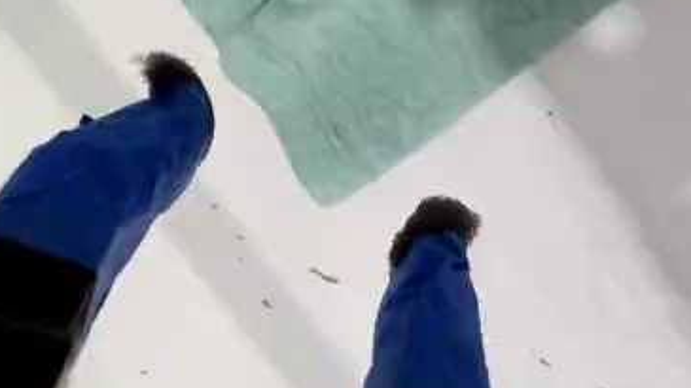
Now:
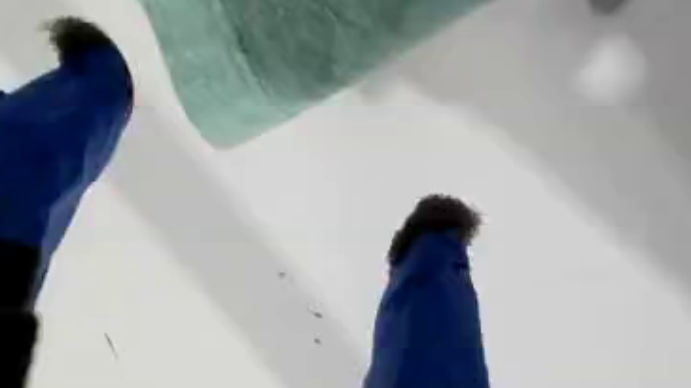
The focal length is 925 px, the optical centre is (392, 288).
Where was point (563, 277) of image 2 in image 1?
[431, 174]
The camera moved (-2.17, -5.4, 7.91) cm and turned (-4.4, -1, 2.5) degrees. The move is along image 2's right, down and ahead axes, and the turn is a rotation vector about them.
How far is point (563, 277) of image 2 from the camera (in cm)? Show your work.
In image 1: (431, 174)
Lens distortion: small
With the camera's turn undone = (431, 174) rotated by (4.4, 1, -2.5) degrees = (441, 99)
Shift in y = 99 − 277 = -178 px
Pixels from centre = 99 − 288 = -189 px
Depth = (focal length × move down − pixels from centre × move ahead) / shift = (925 × (-5.4) − (-189) × 7.91) / (-178) = (-4995 − (-1494.99)) / (-178) = -3500.01 / (-178) = 19.7 cm
